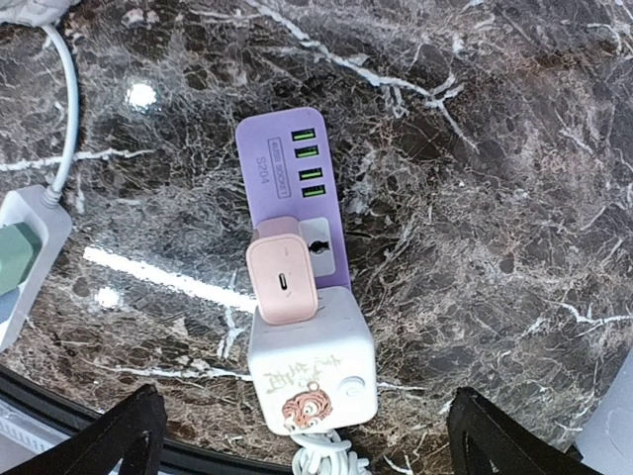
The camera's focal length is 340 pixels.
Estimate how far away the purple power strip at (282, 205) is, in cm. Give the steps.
Real span ≈ 4.8 cm
Edges: (250, 212), (336, 196)
Apparent span = √((336 - 250)² + (212 - 196)²) = 87 px
Distance = focal length · real span / apparent span = 340 · 4.8 / 87 = 18.8 cm
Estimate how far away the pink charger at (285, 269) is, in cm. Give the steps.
Real span ≈ 2.8 cm
Edges: (250, 277), (311, 265)
Apparent span = √((311 - 250)² + (277 - 265)²) = 62 px
Distance = focal length · real span / apparent span = 340 · 2.8 / 62 = 15.4 cm
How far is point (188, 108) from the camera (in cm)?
19.6
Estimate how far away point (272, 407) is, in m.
0.145
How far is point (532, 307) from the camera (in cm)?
24.8
